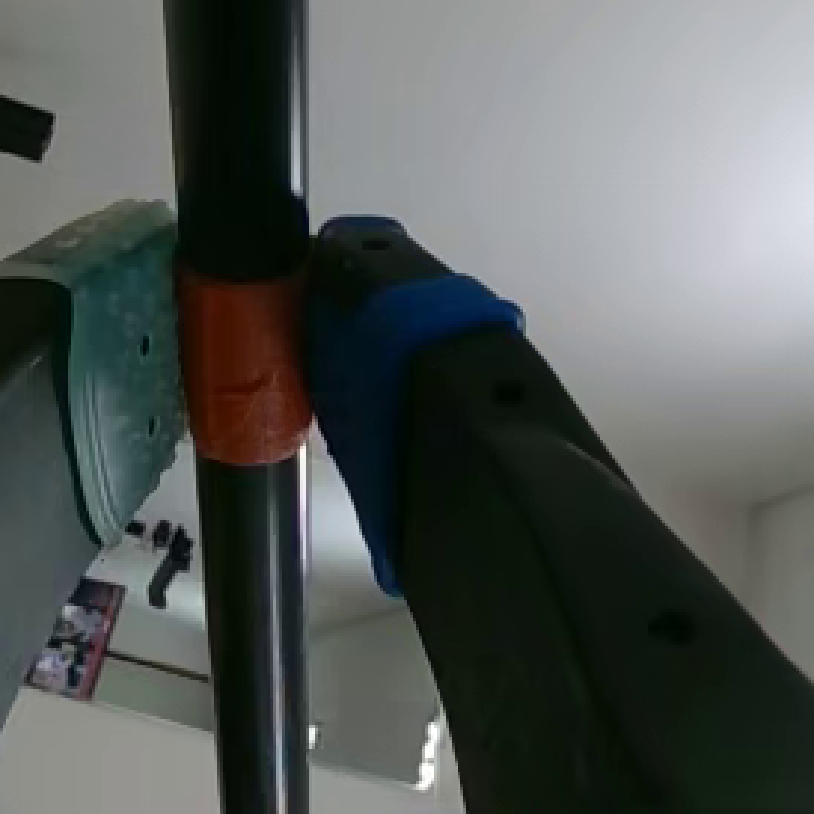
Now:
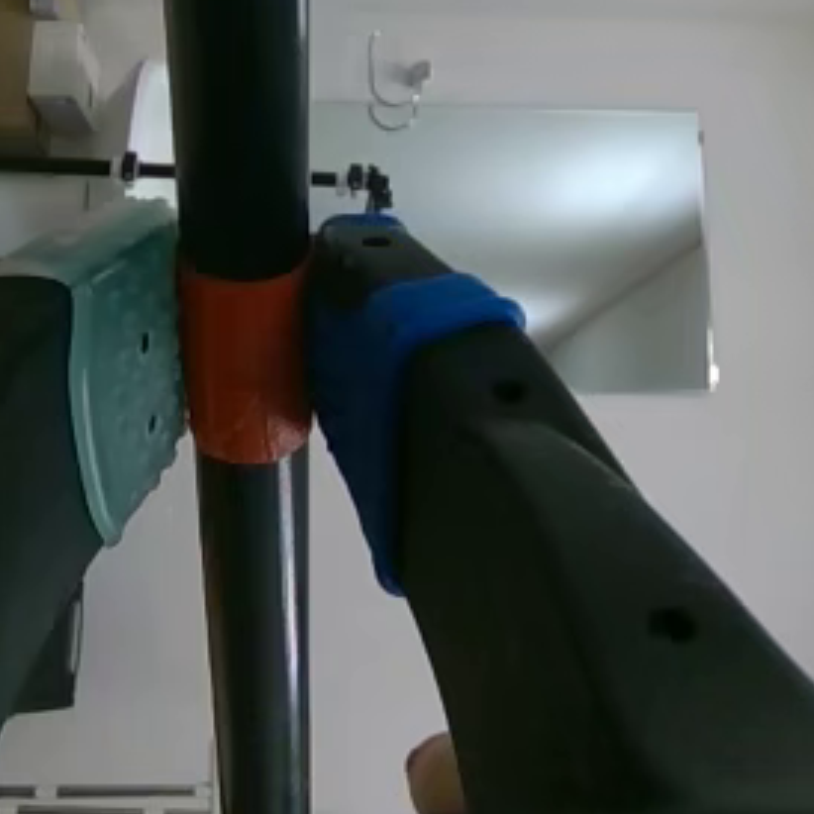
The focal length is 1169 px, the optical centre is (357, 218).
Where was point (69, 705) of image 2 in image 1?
out of view
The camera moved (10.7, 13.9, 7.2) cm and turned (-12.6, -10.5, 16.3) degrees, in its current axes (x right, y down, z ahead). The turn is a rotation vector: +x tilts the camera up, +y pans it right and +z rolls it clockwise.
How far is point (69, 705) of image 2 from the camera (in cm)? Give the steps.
In image 1: out of view, so can't triangulate
Estimated depth ≈ 217.7 cm
